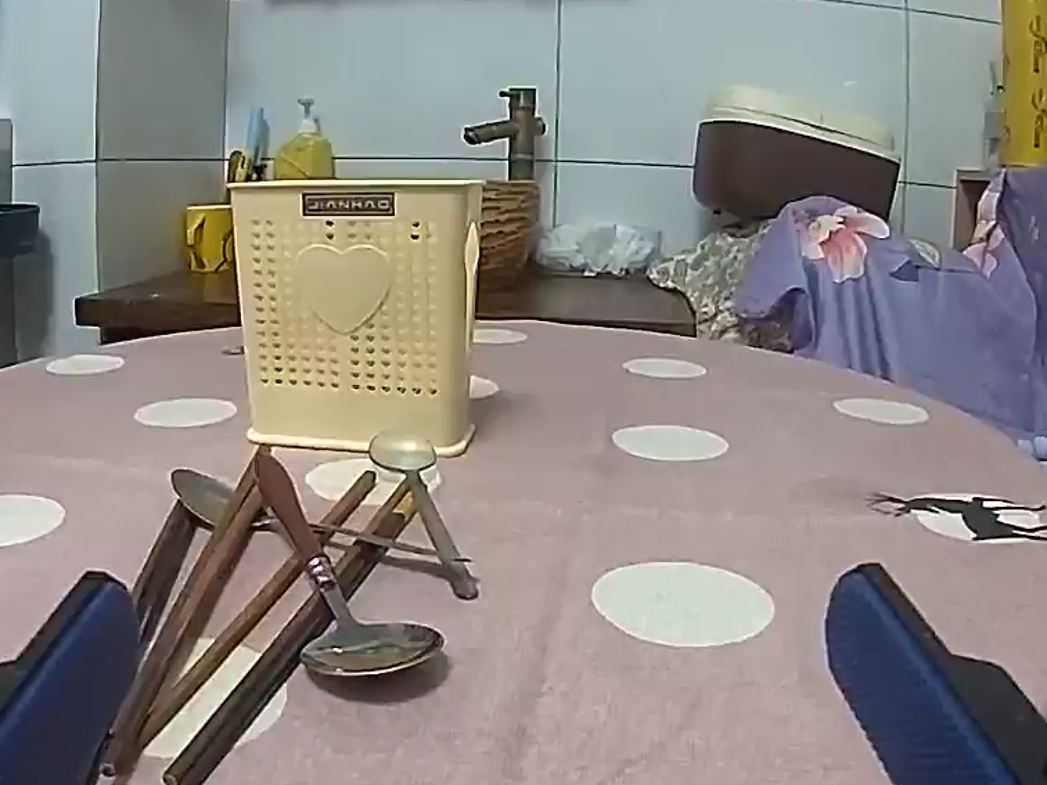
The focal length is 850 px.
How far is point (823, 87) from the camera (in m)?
1.279
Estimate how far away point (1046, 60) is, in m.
1.002
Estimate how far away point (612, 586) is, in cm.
32.5
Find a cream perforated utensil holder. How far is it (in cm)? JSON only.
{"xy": [353, 272], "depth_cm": 46.3}
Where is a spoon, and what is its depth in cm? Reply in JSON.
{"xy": [353, 647], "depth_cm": 26.1}
